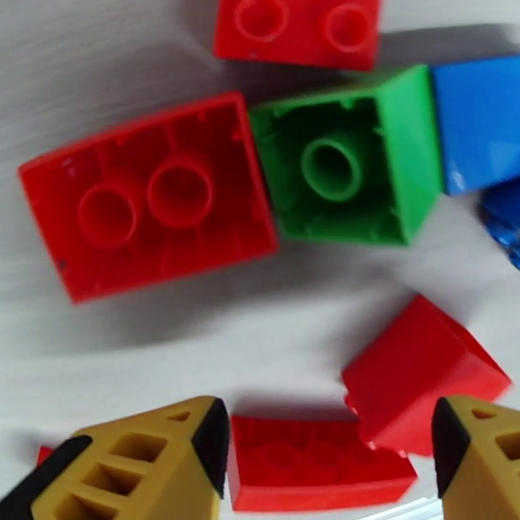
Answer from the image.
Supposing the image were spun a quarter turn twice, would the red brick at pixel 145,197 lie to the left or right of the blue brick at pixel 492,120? Right
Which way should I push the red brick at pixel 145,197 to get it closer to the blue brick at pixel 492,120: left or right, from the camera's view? Right
